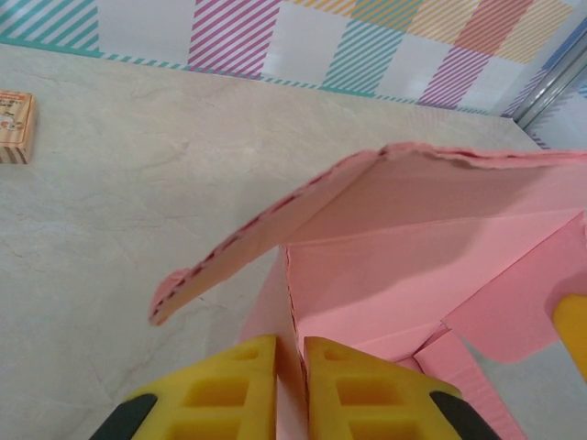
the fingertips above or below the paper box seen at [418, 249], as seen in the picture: below
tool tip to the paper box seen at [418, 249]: 5.3 cm
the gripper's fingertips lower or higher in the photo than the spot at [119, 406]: higher
